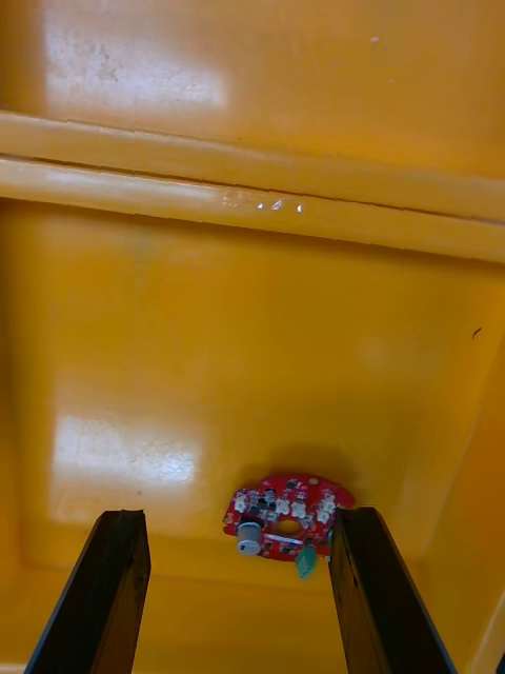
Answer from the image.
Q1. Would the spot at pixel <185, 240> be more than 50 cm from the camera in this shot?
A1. no

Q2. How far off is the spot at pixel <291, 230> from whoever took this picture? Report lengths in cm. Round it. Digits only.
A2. 17

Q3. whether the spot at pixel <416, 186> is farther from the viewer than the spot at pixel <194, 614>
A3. no

